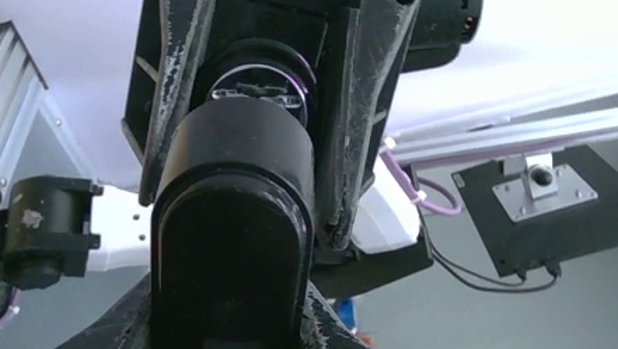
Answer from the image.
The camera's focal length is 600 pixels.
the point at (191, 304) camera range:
99mm
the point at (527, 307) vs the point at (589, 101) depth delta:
2251mm
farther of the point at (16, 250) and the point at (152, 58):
the point at (16, 250)
